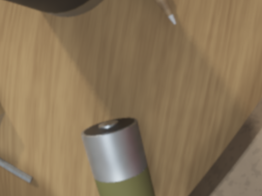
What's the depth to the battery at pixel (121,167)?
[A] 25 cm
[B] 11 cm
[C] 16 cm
B
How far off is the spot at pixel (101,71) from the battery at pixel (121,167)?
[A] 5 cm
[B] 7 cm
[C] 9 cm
A
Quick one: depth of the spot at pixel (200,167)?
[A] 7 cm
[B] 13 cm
B
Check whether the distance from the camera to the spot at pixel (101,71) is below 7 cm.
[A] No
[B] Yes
A
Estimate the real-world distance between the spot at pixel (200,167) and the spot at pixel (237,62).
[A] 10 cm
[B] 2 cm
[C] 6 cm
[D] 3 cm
C
